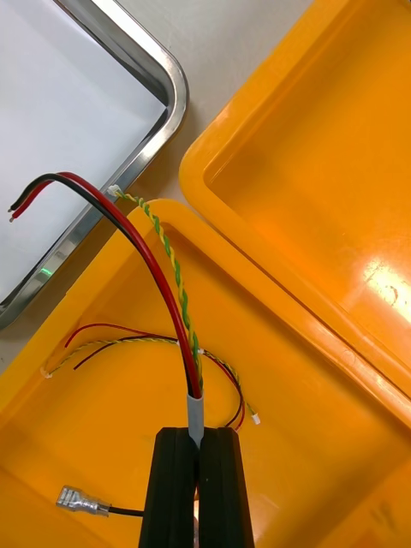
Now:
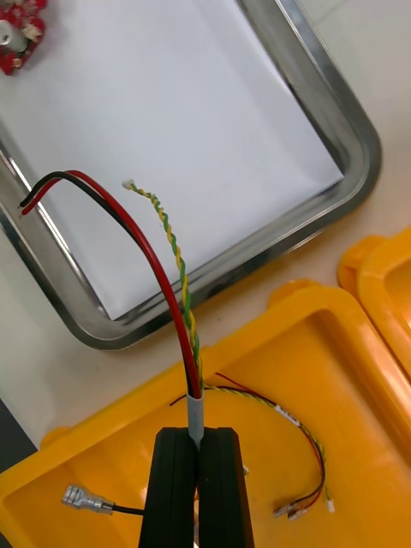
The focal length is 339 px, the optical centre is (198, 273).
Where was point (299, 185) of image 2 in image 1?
[131, 126]
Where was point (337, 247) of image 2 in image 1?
hidden
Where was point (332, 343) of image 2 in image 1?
[208, 266]
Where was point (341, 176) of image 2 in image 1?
[164, 108]
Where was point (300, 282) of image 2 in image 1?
hidden
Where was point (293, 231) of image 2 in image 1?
[126, 165]
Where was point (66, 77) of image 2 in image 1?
out of view
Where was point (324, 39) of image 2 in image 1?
out of view
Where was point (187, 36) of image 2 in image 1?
out of view
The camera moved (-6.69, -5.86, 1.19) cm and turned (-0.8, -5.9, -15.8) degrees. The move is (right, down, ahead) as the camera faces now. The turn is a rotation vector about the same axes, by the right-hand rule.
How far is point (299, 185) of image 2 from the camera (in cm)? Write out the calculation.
In image 1: (131, 126)
Lens distortion: small
Corrected for the turn = (131, 126) rotated by (0.8, 5.9, 15.8) degrees = (209, 114)
Disparity in x = 209 - 299 = -90 px
Pixels from centre = 209 - 198 = 11 px
Depth = (focal length * move right - pixels from centre * move ahead) / disparity = (339 * (-6.69) - 11 * 1.19) / (-90) = (-2267.91 - 13.09) / (-90) = -2281 / (-90) = 25.3 cm
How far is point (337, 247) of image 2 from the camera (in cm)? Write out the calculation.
In image 1: hidden, so can't triangulate
Estimated depth: about 25.8 cm
